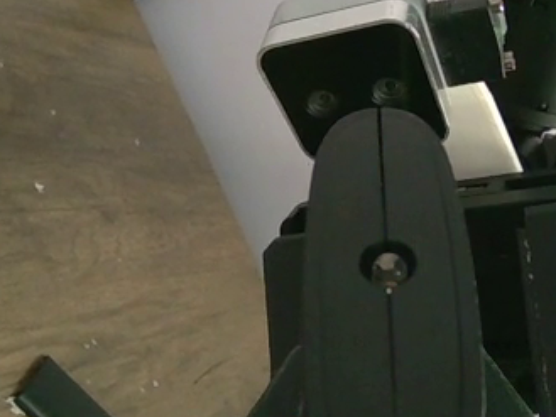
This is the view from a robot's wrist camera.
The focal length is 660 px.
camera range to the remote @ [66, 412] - 0.425 metres
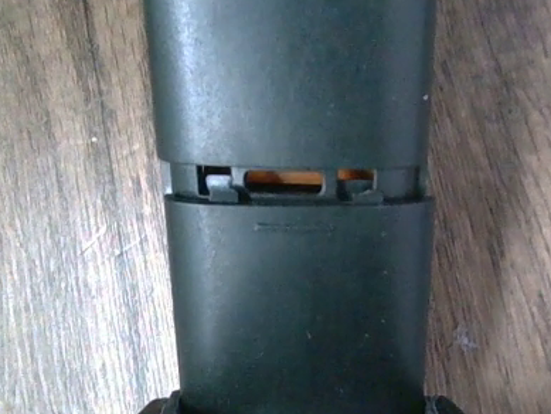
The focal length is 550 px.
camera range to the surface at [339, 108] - 0.074 metres
